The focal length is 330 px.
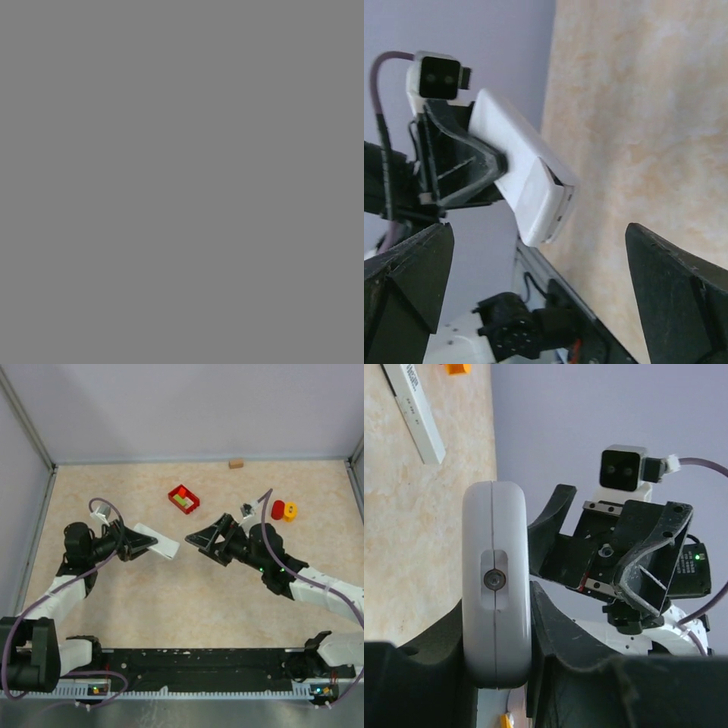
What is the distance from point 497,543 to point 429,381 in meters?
0.468

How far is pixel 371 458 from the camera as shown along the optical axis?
326mm

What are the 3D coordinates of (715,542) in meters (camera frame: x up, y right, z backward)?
(0.008, 0.411, -0.854)

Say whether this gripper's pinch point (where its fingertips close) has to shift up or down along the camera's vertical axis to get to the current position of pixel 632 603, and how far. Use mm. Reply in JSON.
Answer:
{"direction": "down", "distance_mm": 24}

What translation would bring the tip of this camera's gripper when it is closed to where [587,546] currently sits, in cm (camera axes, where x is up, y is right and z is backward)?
(1.8, 5.7, -17.3)

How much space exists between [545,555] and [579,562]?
3.3 cm

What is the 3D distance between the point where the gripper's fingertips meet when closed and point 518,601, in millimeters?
70

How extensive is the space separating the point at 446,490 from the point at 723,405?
0.641 metres

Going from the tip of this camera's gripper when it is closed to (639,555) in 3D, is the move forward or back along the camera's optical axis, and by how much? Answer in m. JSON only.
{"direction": "forward", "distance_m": 0.093}

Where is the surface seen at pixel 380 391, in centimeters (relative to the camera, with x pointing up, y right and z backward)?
(17.0, -18.2, -33.8)

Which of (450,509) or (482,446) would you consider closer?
(450,509)

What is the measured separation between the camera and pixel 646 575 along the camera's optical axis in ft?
0.871

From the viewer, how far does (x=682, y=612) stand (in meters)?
0.531

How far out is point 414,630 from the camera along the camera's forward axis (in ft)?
1.394

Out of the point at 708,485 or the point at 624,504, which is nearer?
the point at 624,504

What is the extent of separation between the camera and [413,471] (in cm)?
41.5

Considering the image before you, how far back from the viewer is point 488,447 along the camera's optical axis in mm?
738

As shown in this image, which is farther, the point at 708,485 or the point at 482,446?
the point at 708,485

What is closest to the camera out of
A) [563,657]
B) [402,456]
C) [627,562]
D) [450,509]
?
[563,657]

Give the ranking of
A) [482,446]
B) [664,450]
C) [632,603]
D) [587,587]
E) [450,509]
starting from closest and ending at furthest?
[632,603] < [587,587] < [450,509] < [482,446] < [664,450]

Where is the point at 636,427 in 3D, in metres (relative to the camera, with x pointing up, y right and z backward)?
(0.280, 0.211, -0.801)

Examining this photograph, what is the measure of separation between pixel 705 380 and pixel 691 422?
8.9cm

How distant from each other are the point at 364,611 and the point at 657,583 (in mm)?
283

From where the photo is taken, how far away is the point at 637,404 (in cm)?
78.6

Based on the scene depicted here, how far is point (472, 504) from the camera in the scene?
8.1cm

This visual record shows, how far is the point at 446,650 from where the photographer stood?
0.072 m

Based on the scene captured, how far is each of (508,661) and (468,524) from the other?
0.113 ft
